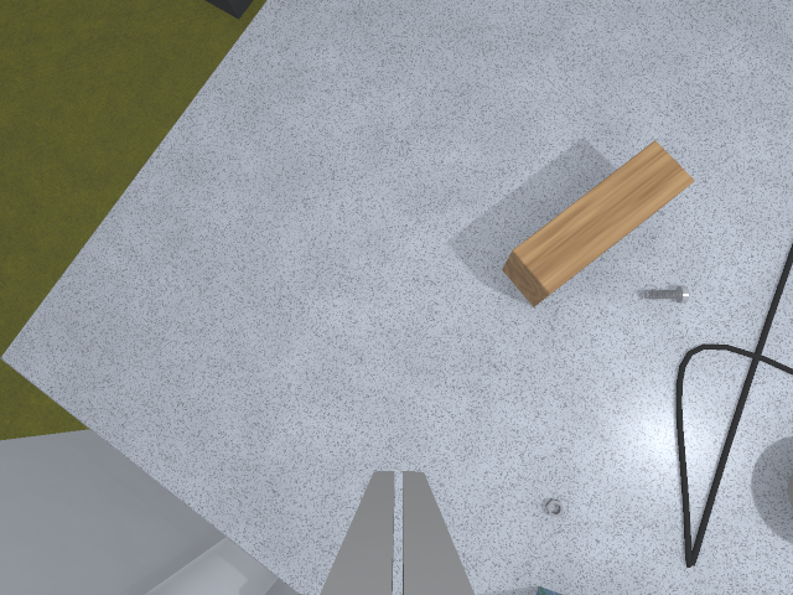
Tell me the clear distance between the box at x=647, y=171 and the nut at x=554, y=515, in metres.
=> 0.165
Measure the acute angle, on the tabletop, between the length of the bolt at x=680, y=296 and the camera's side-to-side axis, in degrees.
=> 0
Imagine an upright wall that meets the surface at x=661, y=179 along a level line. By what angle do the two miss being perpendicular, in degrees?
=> 0
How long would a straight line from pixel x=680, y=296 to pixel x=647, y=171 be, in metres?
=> 0.118
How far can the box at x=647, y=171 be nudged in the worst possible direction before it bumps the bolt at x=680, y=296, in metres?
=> 0.048
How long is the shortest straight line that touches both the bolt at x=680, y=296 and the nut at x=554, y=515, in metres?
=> 0.191
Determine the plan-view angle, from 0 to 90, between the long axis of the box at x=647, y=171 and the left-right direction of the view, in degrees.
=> 37
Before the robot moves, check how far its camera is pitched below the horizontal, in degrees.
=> 79
